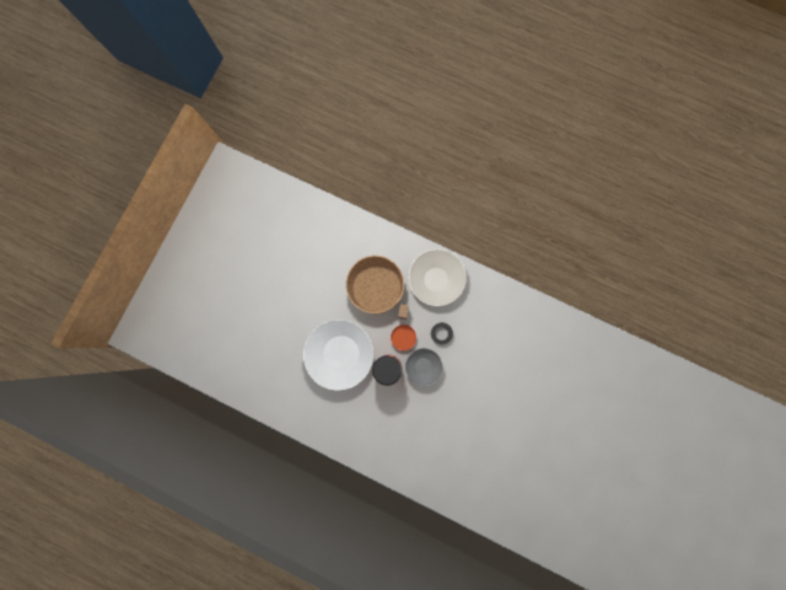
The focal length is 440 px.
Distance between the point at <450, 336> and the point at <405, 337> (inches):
4.3 inches
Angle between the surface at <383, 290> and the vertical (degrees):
90 degrees
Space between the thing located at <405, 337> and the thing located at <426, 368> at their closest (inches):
0.5 inches
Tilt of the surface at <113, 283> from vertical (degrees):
0 degrees
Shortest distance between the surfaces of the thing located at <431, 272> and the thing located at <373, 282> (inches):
0.5 inches
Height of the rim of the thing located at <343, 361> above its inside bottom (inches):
1.9 inches
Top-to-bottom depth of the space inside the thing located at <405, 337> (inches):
0.7 inches
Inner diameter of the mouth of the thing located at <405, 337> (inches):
2.4 inches
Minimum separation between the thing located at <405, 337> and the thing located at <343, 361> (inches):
2.2 inches
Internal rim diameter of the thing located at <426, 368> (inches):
3.4 inches
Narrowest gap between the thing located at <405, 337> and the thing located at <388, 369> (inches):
0.7 inches
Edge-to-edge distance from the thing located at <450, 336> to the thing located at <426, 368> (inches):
0.9 inches
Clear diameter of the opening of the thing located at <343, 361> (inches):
6.4 inches
